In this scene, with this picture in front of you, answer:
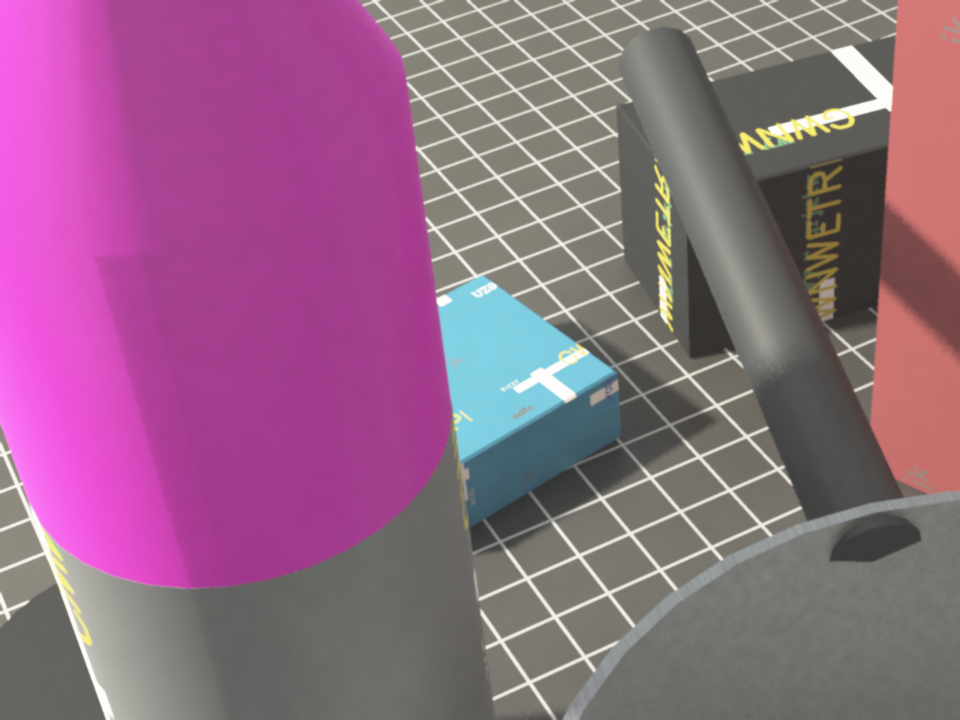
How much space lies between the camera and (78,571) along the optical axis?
341 mm

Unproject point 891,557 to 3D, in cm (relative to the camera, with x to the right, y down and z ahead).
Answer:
(9.1, 4.4, 39.2)

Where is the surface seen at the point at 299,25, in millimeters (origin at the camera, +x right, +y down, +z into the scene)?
(-29, -54, 287)

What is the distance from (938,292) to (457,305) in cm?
16.7

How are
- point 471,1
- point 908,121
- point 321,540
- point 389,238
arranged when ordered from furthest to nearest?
point 471,1, point 908,121, point 321,540, point 389,238

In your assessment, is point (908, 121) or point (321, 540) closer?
point (321, 540)

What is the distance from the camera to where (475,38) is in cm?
78.7

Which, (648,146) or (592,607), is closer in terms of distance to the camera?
(592,607)

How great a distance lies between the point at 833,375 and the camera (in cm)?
41.0

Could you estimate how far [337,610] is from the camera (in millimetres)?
341

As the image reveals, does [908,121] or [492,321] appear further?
[492,321]

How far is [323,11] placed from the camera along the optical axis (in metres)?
0.293

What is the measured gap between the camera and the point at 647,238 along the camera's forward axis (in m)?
0.615

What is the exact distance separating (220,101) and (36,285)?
0.043 meters

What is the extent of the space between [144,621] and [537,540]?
222 millimetres

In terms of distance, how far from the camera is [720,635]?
384 millimetres

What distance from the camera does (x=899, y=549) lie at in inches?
15.38

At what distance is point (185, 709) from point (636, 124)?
0.306 meters

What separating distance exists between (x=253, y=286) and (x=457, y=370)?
0.919 ft

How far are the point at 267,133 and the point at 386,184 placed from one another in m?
0.028

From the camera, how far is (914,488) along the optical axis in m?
0.548

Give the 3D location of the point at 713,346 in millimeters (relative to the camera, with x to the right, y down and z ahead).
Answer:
(80, -5, 604)

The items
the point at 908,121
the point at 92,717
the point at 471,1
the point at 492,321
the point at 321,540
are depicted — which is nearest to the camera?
the point at 321,540
